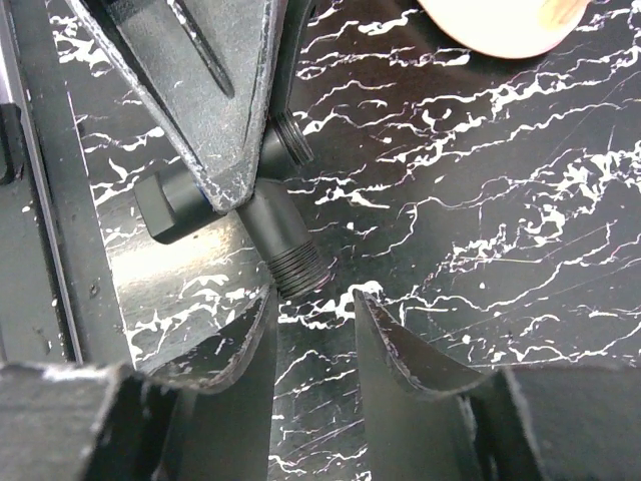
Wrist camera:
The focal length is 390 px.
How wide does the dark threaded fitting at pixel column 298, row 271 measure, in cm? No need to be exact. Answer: I'd estimate 2 cm.
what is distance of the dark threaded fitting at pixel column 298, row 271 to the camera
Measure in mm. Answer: 138 mm.
